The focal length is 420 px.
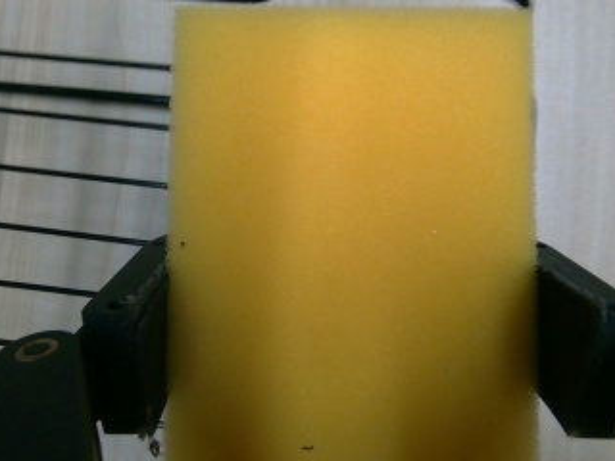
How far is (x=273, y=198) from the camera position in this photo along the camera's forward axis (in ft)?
0.239

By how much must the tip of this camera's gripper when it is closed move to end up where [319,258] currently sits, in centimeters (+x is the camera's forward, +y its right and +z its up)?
(-4.0, -0.7, 0.3)

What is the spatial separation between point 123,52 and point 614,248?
19.8 centimetres

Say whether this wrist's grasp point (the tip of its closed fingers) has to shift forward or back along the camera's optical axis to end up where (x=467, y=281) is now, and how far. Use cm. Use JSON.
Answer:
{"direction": "back", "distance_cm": 3.8}

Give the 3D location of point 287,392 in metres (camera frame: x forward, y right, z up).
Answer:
(0.074, -0.004, -0.029)

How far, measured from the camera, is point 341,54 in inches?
2.85

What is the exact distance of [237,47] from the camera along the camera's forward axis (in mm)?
72

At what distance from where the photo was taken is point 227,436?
75mm

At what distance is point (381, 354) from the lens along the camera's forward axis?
0.074 meters

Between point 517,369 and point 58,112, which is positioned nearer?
point 517,369

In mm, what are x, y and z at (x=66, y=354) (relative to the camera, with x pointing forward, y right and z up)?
(63, -37, -19)

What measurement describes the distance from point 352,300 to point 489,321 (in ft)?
0.084

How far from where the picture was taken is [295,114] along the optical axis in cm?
7.2

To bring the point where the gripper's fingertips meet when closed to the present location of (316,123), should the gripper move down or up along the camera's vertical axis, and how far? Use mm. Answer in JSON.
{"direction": "up", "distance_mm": 26}

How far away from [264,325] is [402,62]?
5.2 cm

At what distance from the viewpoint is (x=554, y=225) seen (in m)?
0.154

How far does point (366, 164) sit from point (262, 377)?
4.2 centimetres

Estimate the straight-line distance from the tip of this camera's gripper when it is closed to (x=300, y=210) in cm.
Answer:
4.3

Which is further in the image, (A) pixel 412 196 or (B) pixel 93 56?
(B) pixel 93 56

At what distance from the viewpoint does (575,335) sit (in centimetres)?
7.1

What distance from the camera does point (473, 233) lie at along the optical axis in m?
0.075

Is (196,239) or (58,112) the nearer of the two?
(196,239)

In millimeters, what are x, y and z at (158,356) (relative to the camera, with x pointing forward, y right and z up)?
(74, -27, -22)

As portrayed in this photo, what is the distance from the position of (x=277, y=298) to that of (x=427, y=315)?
2.7 centimetres

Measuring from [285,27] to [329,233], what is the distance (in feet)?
0.119
